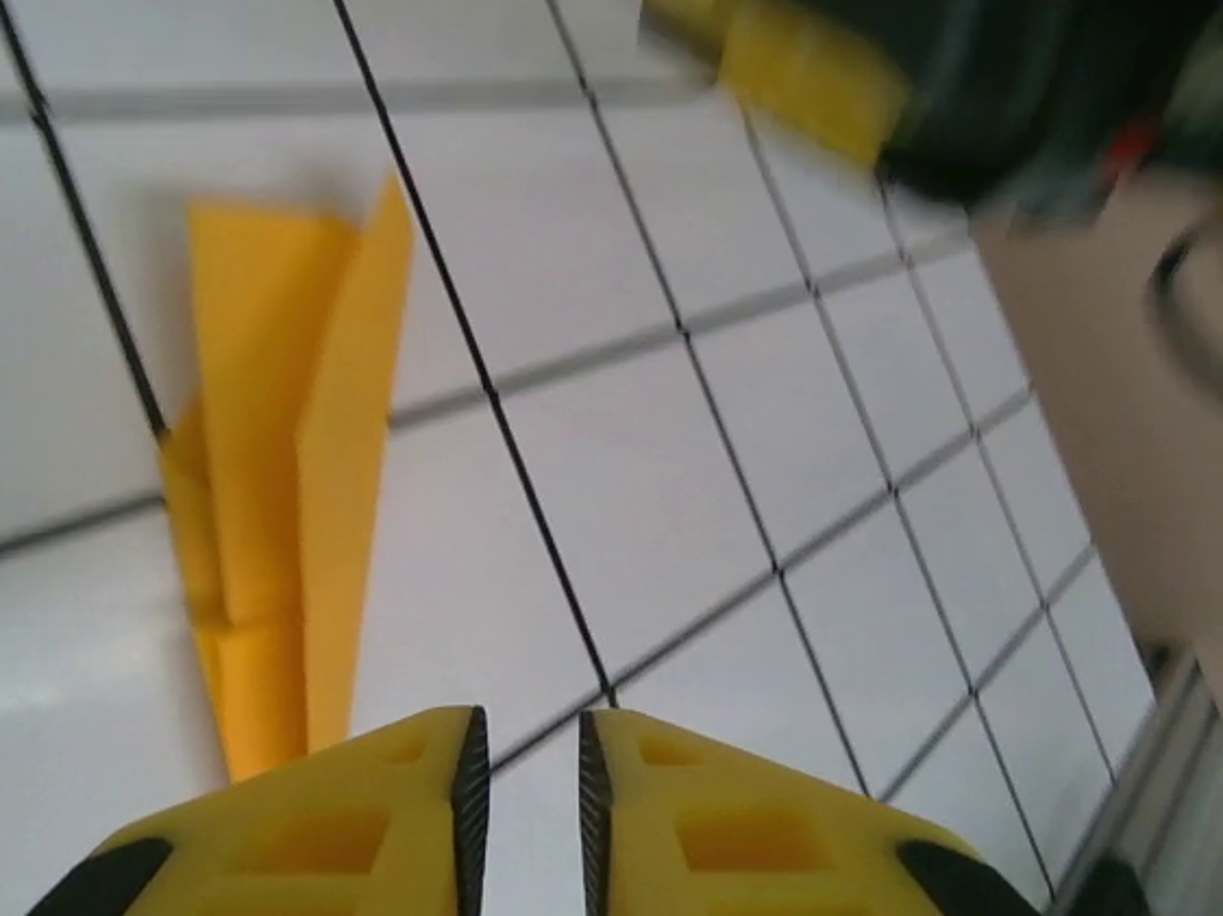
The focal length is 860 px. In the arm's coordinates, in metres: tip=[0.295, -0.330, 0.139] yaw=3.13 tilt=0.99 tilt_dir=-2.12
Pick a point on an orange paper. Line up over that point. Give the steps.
Orange paper: at (273, 460)
Spot straight below the gripper: (176, 740)
Offset right in the picture: about 0.015 m
Offset up in the picture: about 0.069 m
Picture right, in the arm's axes = (cos(yaw), sin(yaw)) = (cos(3.13), sin(3.13)) = (-1.000, 0.012)
Picture up, in the arm's axes = (-sin(yaw), cos(yaw)) = (-0.012, -1.000)
Move = offset right * picture right + offset up * picture up = 0.015 * (-1.000, 0.012) + 0.069 * (-0.012, -1.000) = (-0.016, -0.069) m
Goal = tip + move = (0.295, -0.330) + (-0.016, -0.069) = (0.279, -0.399) m
Length of the move = sqrt((-0.016)^2 + (-0.069)^2) = 0.071 m
Lined up to begin with (within 0.02 m)? 0.071 >= 0.02, so no
